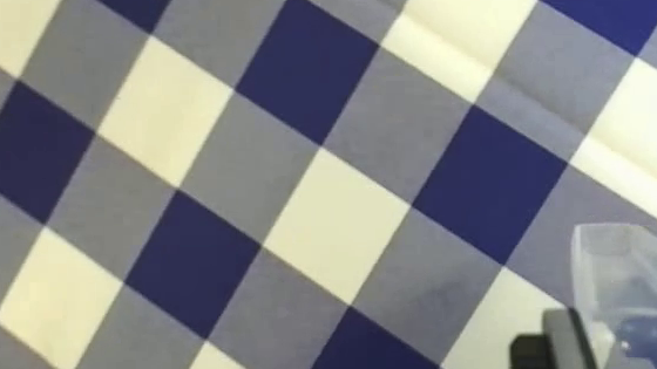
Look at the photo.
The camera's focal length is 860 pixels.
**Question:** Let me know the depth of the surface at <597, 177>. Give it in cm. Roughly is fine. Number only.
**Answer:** 30

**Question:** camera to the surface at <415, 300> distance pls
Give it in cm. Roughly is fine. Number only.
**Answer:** 32

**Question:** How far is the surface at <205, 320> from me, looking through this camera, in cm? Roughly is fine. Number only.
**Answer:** 35

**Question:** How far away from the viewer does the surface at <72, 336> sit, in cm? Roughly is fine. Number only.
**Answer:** 36

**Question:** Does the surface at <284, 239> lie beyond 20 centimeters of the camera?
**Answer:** Yes

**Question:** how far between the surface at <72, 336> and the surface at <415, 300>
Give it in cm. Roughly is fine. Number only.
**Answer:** 14

